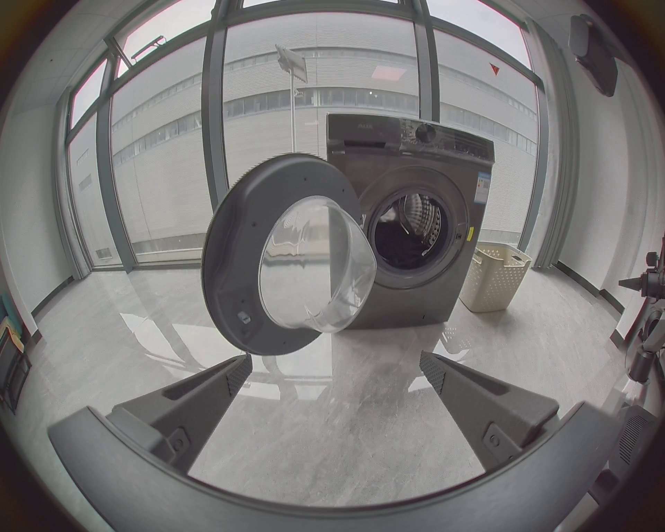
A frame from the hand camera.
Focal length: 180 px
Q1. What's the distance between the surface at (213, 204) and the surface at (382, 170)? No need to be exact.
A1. 116 centimetres

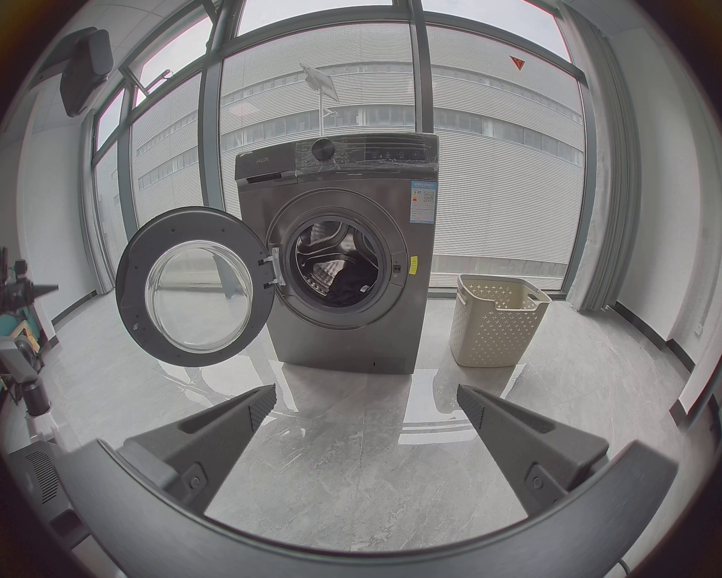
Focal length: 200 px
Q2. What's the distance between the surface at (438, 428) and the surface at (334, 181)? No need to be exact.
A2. 81 centimetres

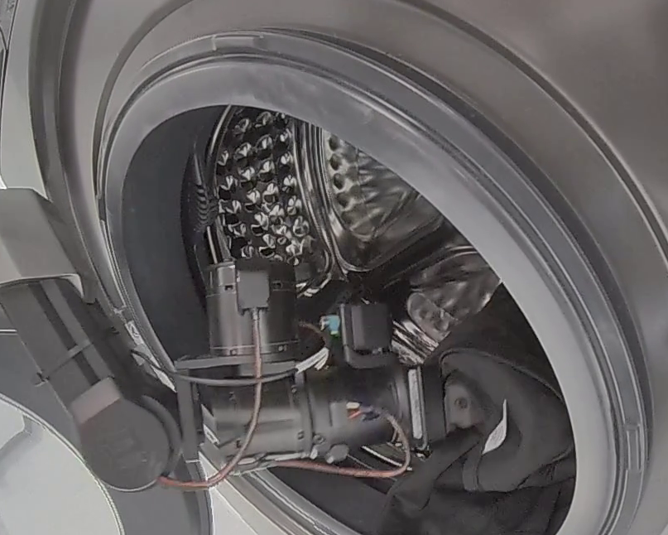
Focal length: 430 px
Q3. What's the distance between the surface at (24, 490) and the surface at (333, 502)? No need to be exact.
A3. 28 centimetres

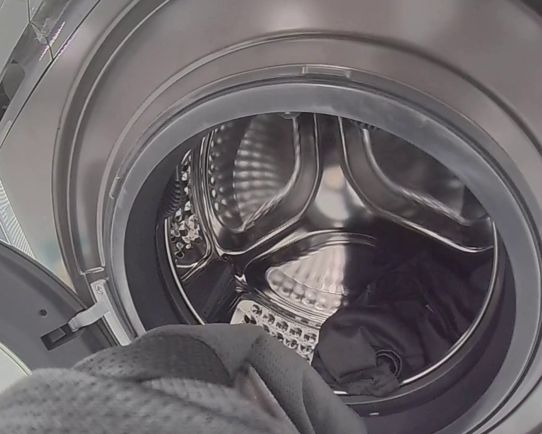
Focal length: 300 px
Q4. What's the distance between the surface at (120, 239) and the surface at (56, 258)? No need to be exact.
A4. 13 centimetres

